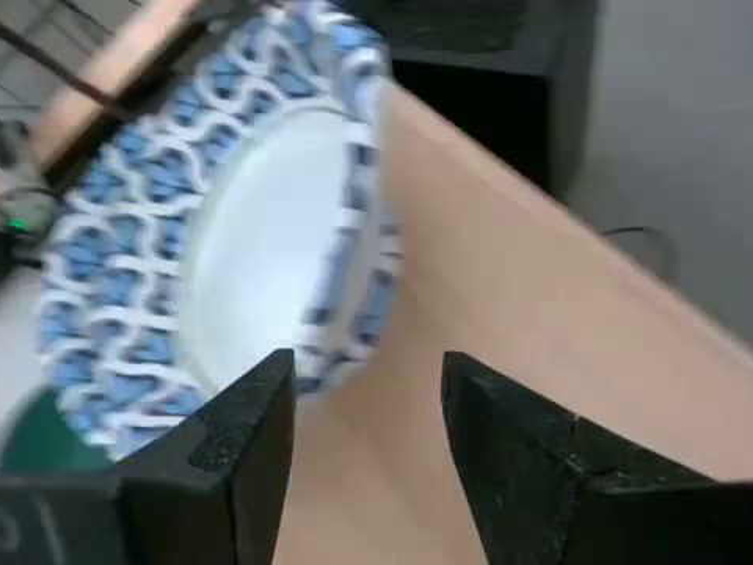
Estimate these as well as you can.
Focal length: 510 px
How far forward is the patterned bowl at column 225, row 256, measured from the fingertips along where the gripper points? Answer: Approximately 153 millimetres
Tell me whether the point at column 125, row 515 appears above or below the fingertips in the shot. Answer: Below
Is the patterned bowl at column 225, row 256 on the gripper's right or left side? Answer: Left
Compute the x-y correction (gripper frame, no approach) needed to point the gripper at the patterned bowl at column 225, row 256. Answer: Left by 59 millimetres, down by 22 millimetres
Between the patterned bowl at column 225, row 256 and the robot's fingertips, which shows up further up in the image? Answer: The patterned bowl at column 225, row 256
